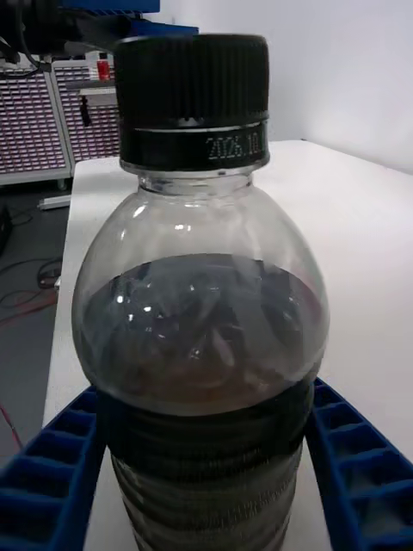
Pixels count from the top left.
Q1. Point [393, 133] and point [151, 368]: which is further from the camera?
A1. point [393, 133]

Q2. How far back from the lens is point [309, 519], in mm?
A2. 153

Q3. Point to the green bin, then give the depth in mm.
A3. not in view

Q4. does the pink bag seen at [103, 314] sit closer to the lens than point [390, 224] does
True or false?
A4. not in this picture

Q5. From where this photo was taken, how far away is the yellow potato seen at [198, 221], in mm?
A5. not in view

